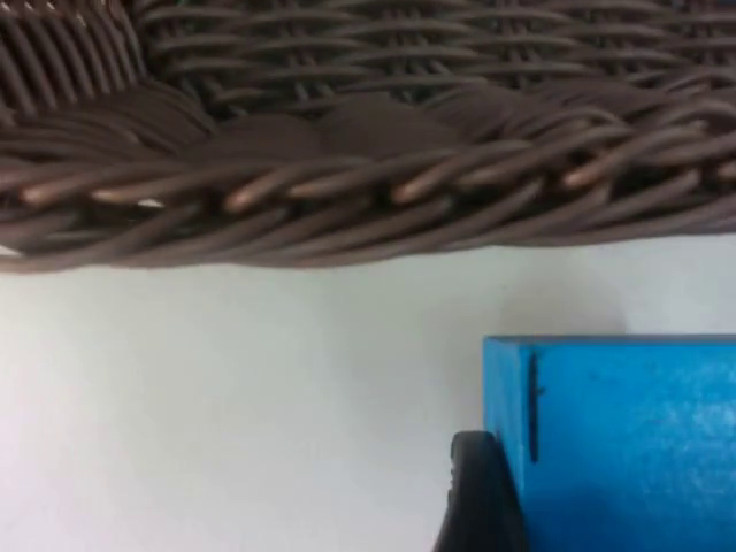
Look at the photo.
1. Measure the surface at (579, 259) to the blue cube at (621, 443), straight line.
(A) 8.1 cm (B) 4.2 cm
(A)
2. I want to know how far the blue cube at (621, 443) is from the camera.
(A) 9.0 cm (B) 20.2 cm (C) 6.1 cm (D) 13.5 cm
(A)
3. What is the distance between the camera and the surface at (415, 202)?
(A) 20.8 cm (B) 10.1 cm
(B)
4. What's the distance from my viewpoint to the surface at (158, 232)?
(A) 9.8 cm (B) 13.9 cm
(A)
